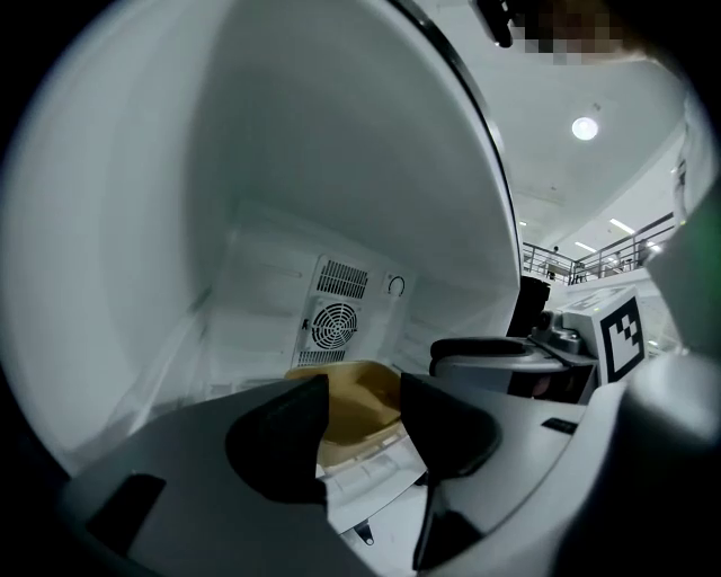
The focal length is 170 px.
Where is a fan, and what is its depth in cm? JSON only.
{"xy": [334, 326], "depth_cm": 26.3}
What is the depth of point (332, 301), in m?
0.26
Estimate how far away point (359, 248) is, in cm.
26.6
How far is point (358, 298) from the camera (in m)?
0.29
